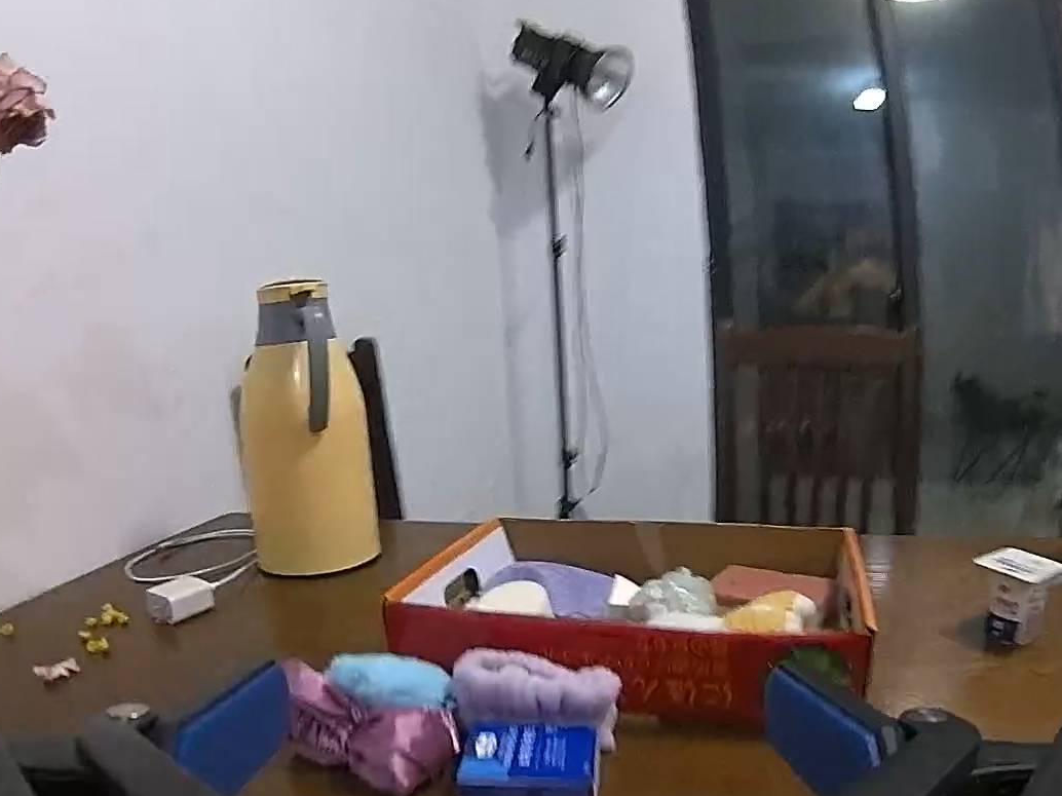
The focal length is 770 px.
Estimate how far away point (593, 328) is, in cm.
214.8
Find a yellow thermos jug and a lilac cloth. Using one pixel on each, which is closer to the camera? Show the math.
Yellow thermos jug: at (308, 467), depth ≈ 76.3 cm
Lilac cloth: at (496, 686), depth ≈ 43.6 cm
Compare the depths: 43.6 < 76.3
Answer: lilac cloth
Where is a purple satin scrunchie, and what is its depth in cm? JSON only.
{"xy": [405, 746], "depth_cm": 40.1}
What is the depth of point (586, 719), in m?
0.431
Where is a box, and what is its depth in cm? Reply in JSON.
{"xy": [530, 764], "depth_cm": 39.6}
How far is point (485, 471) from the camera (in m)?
2.116
